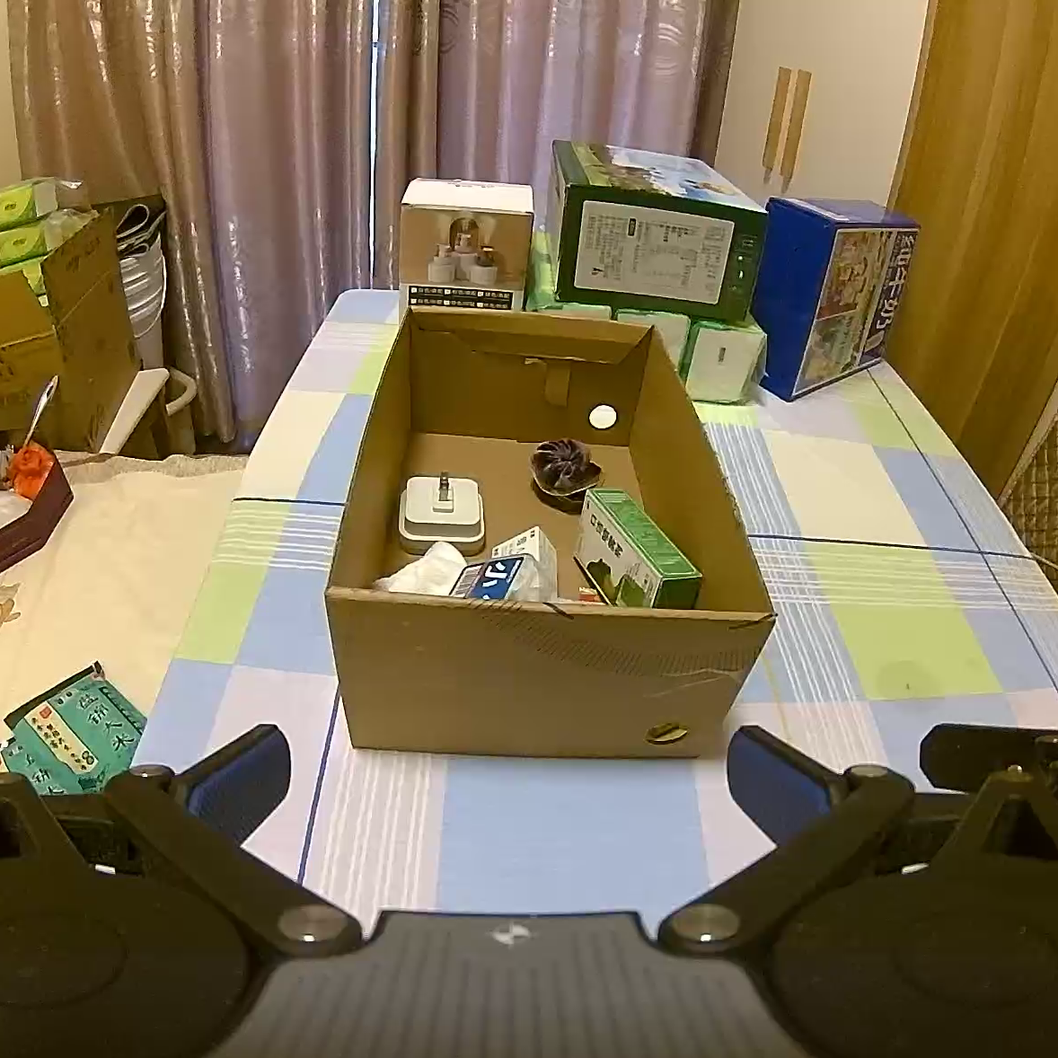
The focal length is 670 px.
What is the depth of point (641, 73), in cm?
127.4
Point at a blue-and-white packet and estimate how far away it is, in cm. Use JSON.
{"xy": [506, 574], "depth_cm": 38.7}
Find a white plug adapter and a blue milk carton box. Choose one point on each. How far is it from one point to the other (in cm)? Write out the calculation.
White plug adapter: pixel (441, 515), depth ≈ 49.2 cm
Blue milk carton box: pixel (834, 295), depth ≈ 65.8 cm
Offset in the image plane ≈ 50.2 cm
Depth offset = 65.8 - 49.2 = 16.6 cm
Straight-line distance = sqrt(offset in the image plane^2 + depth offset^2) = sqrt(50.2^2 + 16.6^2) = 52.9 cm
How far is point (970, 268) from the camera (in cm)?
78.6
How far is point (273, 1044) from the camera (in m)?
0.042
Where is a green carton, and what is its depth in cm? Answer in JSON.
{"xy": [641, 551], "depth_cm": 41.8}
